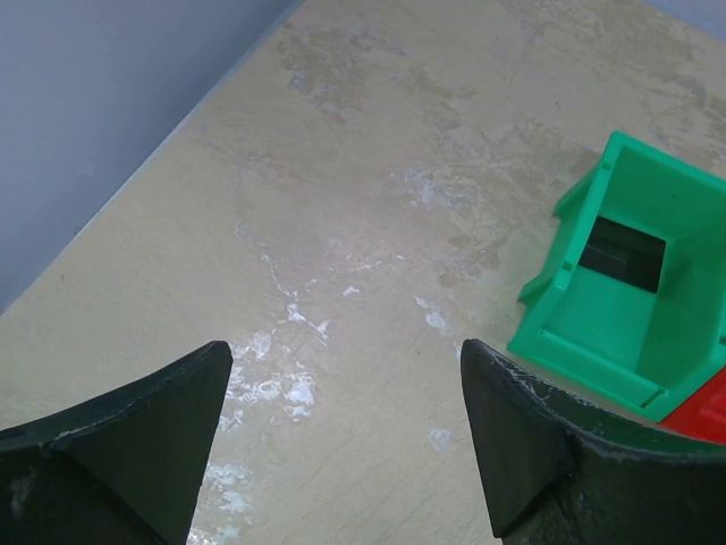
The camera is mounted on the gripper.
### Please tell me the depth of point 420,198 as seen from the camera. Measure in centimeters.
Around 39.6 cm.

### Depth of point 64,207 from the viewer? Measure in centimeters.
Maybe 36.5 cm.

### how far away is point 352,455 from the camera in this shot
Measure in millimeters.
Maybe 326 mm.

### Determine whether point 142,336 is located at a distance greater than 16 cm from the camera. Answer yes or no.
yes

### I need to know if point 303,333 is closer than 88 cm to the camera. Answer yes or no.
yes

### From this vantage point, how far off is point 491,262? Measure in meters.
Close to 0.380 m.

